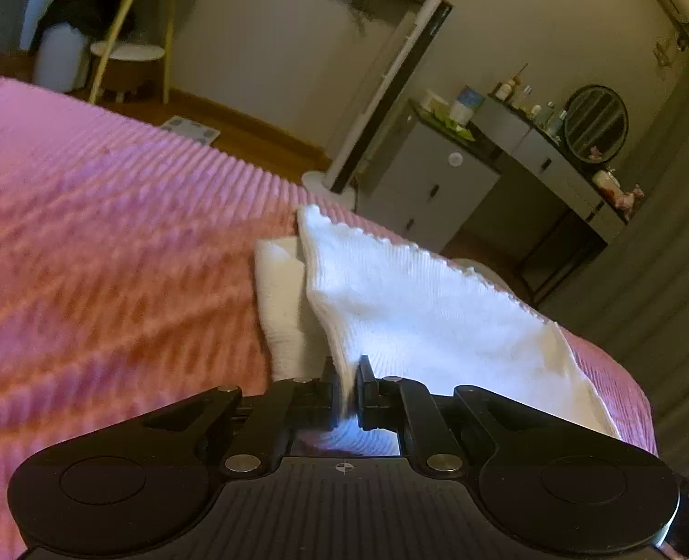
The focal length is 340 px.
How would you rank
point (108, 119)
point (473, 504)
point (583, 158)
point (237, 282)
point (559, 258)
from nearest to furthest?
1. point (473, 504)
2. point (237, 282)
3. point (108, 119)
4. point (583, 158)
5. point (559, 258)

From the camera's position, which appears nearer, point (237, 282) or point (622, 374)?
point (237, 282)

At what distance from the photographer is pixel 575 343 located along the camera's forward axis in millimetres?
492

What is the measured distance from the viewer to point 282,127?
61.60 inches

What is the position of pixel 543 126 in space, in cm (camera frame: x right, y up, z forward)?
(86.8, 67.1, 119.4)

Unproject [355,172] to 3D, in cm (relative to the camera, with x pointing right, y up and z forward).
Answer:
(4.9, 49.4, 151.3)

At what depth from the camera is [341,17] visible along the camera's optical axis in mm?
1192

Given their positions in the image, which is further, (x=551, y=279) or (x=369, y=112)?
(x=551, y=279)

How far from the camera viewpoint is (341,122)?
1530 millimetres

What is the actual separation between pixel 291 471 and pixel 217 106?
1.803m

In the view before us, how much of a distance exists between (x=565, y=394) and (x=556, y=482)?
1.073 ft

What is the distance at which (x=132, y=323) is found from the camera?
189 mm

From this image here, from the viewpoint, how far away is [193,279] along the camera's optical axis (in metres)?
0.233

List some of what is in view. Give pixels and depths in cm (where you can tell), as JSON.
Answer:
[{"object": "round mirror", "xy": [595, 118]}, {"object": "white ribbed knit garment", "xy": [434, 317]}, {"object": "grey cabinet", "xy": [434, 184], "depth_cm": 122.0}, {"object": "pink ribbed bedspread", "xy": [113, 262], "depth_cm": 20.7}]

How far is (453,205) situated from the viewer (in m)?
1.267

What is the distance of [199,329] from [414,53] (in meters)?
1.263

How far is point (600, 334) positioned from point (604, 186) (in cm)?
74.0

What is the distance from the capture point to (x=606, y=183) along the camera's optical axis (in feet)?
4.250
